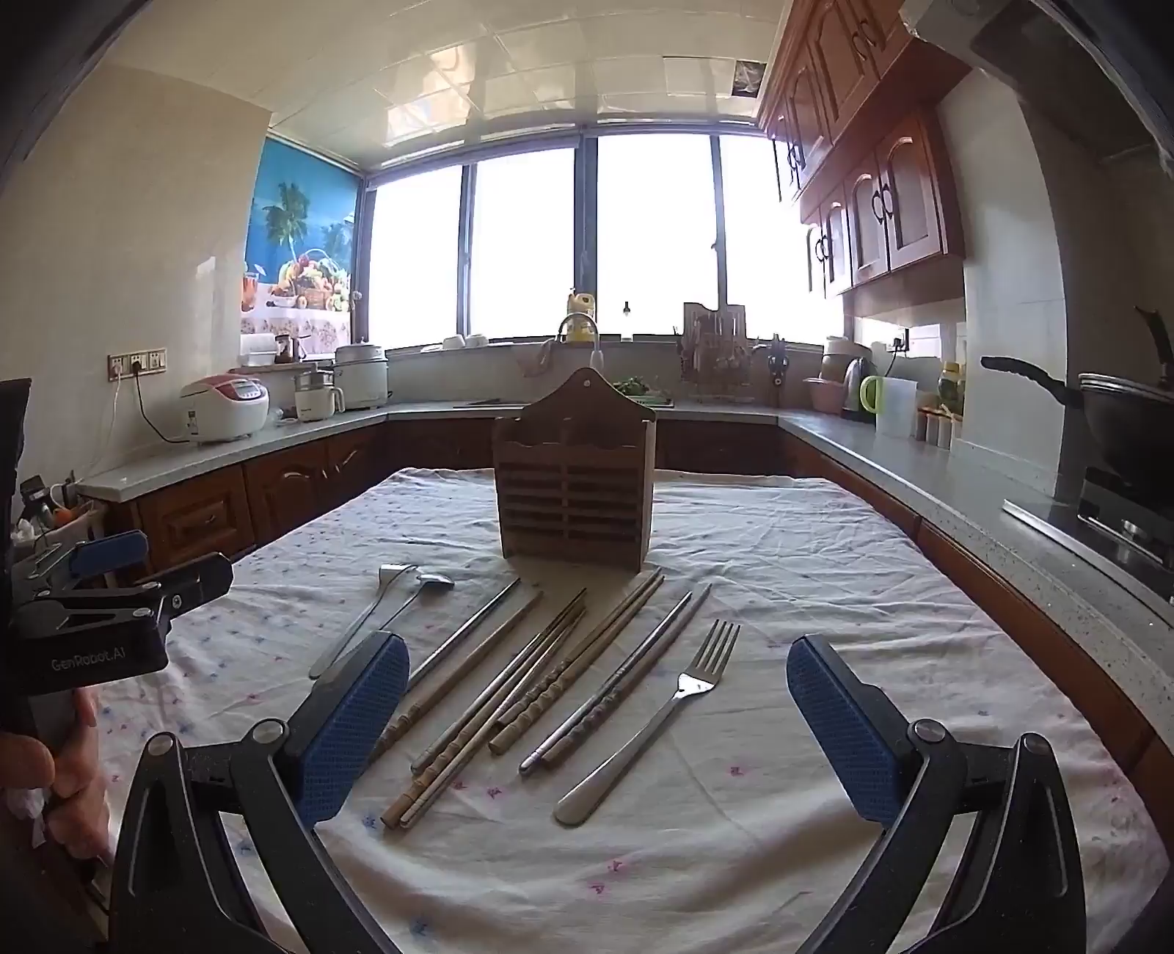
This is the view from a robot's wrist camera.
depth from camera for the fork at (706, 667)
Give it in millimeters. Roughly 273 millimeters from the viewpoint.
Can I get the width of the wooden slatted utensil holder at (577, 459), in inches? Somewhere near 6 inches.
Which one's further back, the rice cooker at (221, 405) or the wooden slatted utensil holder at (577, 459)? The rice cooker is further away.
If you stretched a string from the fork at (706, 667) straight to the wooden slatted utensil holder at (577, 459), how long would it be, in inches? Just about 8 inches.
